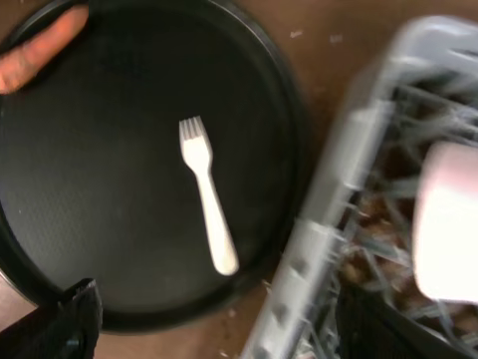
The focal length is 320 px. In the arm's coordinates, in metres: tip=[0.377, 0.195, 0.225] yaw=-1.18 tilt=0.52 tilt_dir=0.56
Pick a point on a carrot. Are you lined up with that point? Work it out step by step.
Carrot: at (13, 69)
Spot straight below the gripper: (235, 232)
Gap right in the image ~ -0.230 m
Gap up in the image ~ 0.164 m
Image right, in the arm's axes = (cos(yaw), sin(yaw)) = (cos(-1.18), sin(-1.18)) = (0.381, -0.925)
Image up, in the arm's axes = (-sin(yaw), cos(yaw)) = (0.925, 0.381)
Move = gap right * image right + gap up * image up = -0.230 * (0.381, -0.925) + 0.164 * (0.925, 0.381) = (0.064, 0.275) m
Target = tip + move = (0.377, 0.195) + (0.064, 0.275) = (0.441, 0.470) m
Length of the move = sqrt(0.064**2 + 0.275**2) = 0.282 m
Lined up (within 0.02 m)? 0.282 >= 0.02, so no
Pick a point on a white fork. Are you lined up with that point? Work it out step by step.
White fork: at (194, 143)
Spot straight below the gripper: (235, 232)
Gap right in the image ~ -0.041 m
Gap up in the image ~ 0.087 m
Image right, in the arm's axes = (cos(yaw), sin(yaw)) = (cos(-1.18), sin(-1.18)) = (0.381, -0.925)
Image up, in the arm's axes = (-sin(yaw), cos(yaw)) = (0.925, 0.381)
Move = gap right * image right + gap up * image up = -0.041 * (0.381, -0.925) + 0.087 * (0.925, 0.381) = (0.065, 0.071) m
Target = tip + move = (0.377, 0.195) + (0.065, 0.071) = (0.442, 0.266) m
Length of the move = sqrt(0.065**2 + 0.071**2) = 0.096 m
Lined up (within 0.02 m)? 0.096 >= 0.02, so no
